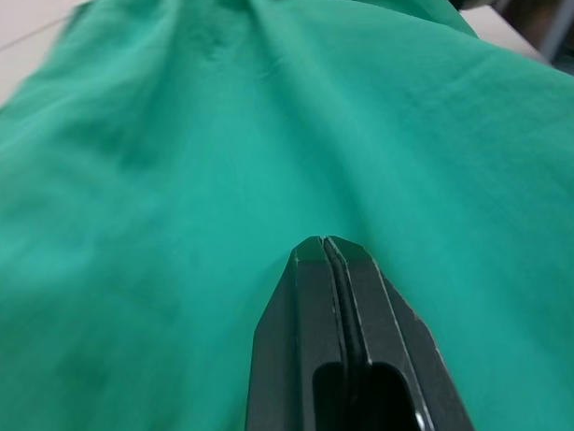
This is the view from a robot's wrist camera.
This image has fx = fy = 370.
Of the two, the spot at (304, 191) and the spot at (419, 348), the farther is the spot at (304, 191).
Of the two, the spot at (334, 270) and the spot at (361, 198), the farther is the spot at (361, 198).
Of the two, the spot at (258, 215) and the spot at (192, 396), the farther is the spot at (258, 215).
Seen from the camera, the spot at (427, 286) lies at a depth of three inches.
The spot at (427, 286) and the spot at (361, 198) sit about one inch from each other.
